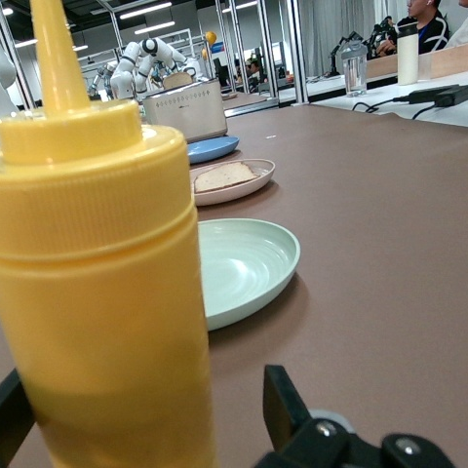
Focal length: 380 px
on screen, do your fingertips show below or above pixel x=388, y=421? above
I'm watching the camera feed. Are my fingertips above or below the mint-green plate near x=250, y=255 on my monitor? below
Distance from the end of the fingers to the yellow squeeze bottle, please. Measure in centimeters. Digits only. 10.1
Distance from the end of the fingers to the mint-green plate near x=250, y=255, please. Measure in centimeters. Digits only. 23.2
